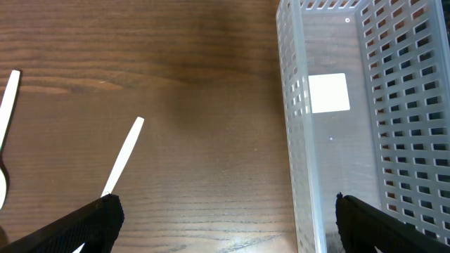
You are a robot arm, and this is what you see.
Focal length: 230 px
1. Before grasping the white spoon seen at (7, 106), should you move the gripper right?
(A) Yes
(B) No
(B) No
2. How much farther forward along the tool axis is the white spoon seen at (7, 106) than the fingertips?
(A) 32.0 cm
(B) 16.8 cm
(B) 16.8 cm
